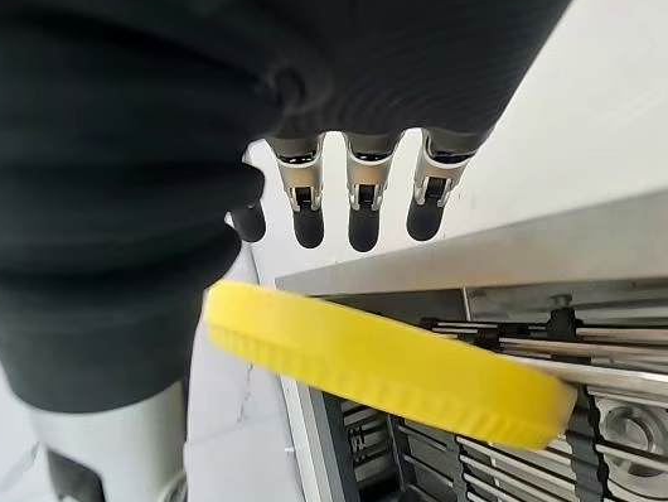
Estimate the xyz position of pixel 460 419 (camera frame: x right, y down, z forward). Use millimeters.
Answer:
(47, 63, 143)

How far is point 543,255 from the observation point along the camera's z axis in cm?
14.1

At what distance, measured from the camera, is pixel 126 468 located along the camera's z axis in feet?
0.223

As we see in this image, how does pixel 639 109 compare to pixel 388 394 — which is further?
pixel 388 394

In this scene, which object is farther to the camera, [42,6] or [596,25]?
[596,25]

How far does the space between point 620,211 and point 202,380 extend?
450 millimetres

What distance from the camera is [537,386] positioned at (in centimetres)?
15.4

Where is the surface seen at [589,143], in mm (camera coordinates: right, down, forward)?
(78, -32, 126)

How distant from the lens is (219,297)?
17.0cm

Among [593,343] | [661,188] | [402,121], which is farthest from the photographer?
[593,343]

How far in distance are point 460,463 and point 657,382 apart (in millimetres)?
211

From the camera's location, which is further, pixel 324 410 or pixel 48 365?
pixel 324 410

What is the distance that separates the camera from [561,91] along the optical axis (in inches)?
5.24

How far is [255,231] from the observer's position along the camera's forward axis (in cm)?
16.1

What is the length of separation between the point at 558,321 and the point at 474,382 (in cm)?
7.8

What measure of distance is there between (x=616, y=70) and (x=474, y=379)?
4.11 inches

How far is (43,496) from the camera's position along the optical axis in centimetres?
38.2

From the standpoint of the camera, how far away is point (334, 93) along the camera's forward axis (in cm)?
7.6

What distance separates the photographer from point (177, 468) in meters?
0.076

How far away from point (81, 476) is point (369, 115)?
0.087m

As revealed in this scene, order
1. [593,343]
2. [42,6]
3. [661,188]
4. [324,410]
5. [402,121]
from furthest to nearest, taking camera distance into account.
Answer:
1. [324,410]
2. [593,343]
3. [661,188]
4. [402,121]
5. [42,6]

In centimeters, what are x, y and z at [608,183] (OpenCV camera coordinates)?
(8.2, -2.0, 12.2)

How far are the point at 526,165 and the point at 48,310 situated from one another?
146mm
